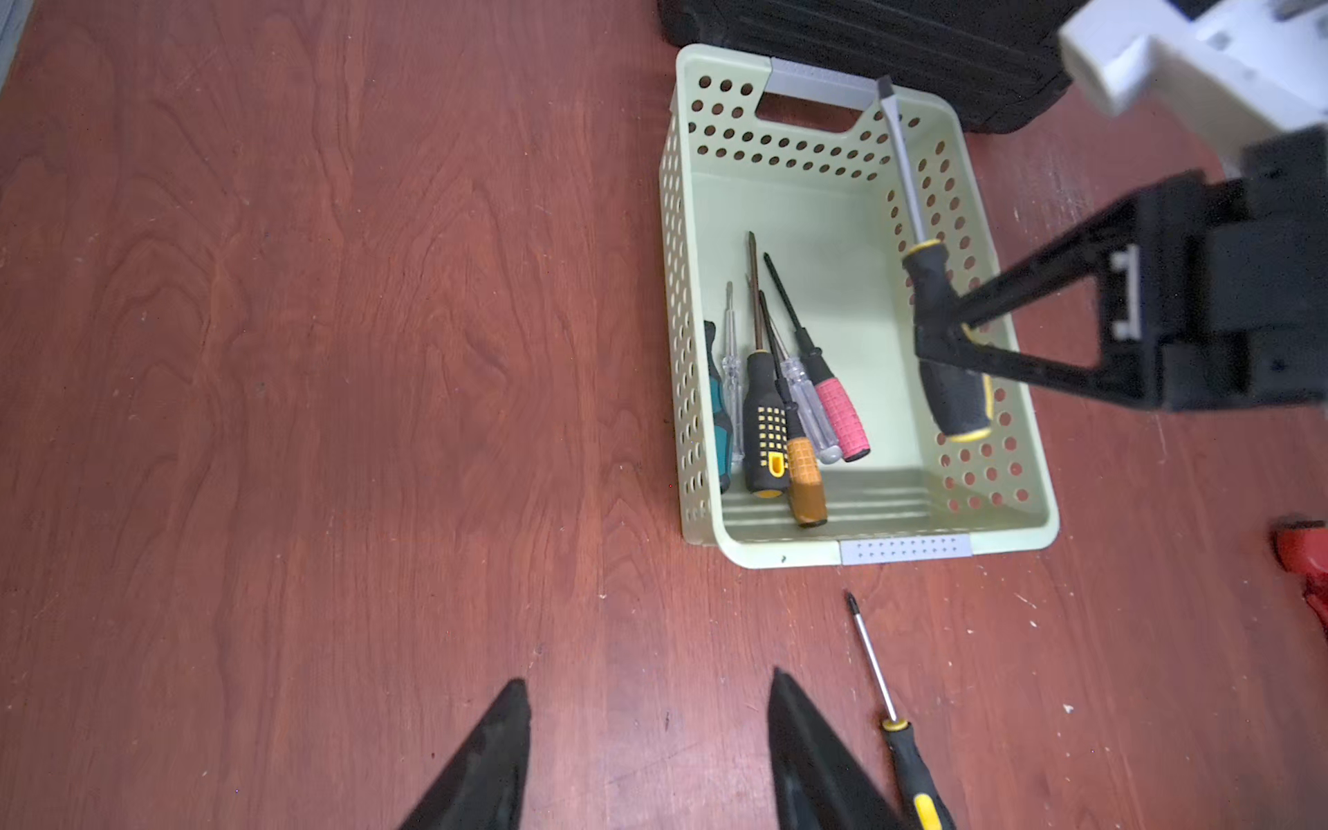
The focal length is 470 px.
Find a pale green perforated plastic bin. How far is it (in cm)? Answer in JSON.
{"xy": [929, 499], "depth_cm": 33.7}
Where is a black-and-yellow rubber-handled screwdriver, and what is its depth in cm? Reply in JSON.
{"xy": [915, 782], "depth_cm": 27.3}
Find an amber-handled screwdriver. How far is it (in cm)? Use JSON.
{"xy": [804, 474], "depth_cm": 30.5}
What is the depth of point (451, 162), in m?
0.328
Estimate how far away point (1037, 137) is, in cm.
47.9
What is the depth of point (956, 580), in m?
0.329
